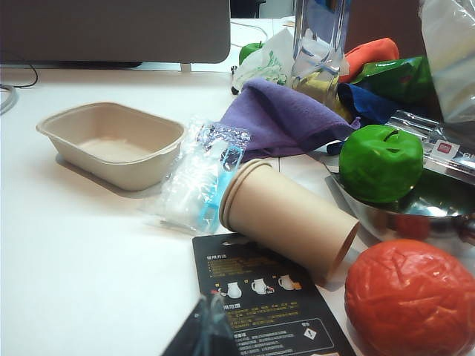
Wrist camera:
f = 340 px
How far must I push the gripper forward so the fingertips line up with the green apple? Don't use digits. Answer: Nine inches.
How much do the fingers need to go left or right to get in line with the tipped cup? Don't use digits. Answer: Two inches right.
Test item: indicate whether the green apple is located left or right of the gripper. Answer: Right.
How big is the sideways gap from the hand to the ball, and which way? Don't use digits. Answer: Four inches right.
